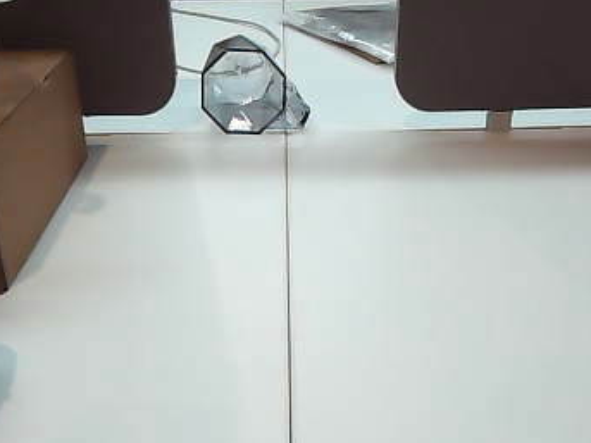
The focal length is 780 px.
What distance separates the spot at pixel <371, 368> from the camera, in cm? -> Depth: 40.6 centimetres.
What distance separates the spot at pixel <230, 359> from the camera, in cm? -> Depth: 41.4 centimetres.
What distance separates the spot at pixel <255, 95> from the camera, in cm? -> Depth: 73.2 centimetres.
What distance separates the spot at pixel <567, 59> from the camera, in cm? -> Depth: 70.5 centimetres.
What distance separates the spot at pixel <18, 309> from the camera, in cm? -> Depth: 46.4 centimetres.
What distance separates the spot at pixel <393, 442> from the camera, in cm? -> Depth: 35.2 centimetres.
